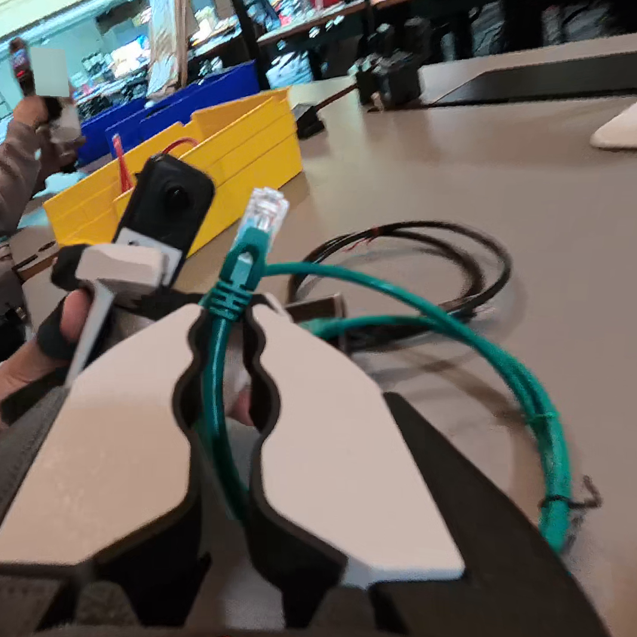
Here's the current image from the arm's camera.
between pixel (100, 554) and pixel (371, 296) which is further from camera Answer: pixel (371, 296)
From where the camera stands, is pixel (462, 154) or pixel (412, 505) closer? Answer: pixel (412, 505)
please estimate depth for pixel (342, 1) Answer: 272 cm
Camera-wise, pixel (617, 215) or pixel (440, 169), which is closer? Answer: pixel (617, 215)
